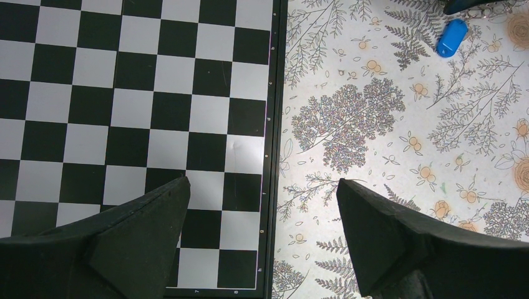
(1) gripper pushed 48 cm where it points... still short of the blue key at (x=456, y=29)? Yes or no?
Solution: no
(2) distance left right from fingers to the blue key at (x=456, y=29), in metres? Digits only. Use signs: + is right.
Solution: 0.217
